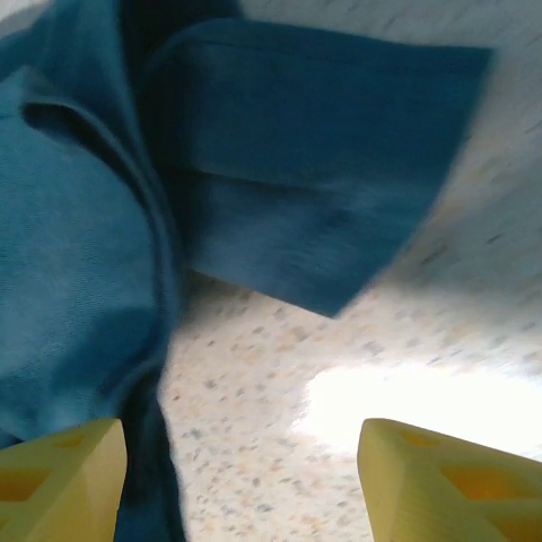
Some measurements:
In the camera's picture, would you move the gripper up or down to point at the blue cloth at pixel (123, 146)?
Up
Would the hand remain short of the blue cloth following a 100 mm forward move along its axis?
No
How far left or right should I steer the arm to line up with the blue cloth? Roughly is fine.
29 mm left
